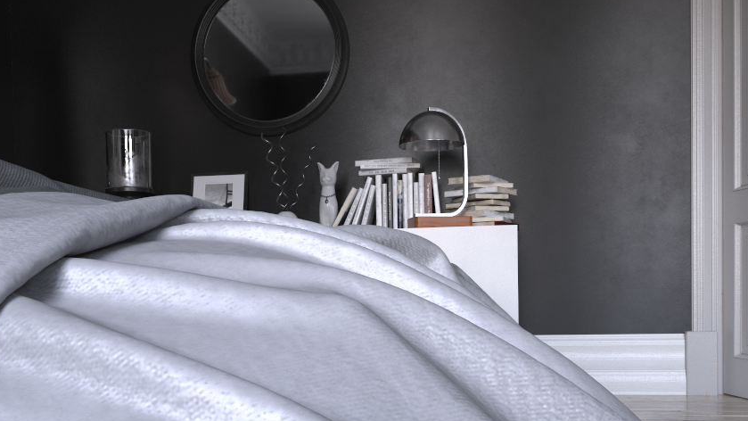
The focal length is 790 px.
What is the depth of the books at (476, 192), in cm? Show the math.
Opposite edges: (445, 191), (517, 190)
Real size ≈ 37.4 cm
Size in the image = √((517 - 445)² + (191 - 190)²) = 72 px
Depth = focal length × real size / size in the image = 790 × 37.4 / 72 = 410.4 cm
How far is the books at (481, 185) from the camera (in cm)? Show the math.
Opposite edges: (448, 184), (513, 184)
Real size ≈ 33.9 cm
Size in the image = 513 - 448 = 65 px
Depth = focal length × real size / size in the image = 790 × 33.9 / 65 = 412.0 cm
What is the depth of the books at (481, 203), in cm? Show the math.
Opposite edges: (445, 204), (510, 202)
Real size ≈ 34.0 cm
Size in the image = √((510 - 445)² + (204 - 202)²) = 65 px
Depth = focal length × real size / size in the image = 790 × 34.0 / 65 = 413.2 cm
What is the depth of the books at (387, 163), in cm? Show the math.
Opposite edges: (354, 164), (418, 162)
Real size ≈ 34.1 cm
Size in the image = √((418 - 354)² + (164 - 162)²) = 64 px
Depth = focal length × real size / size in the image = 790 × 34.1 / 64 = 420.9 cm
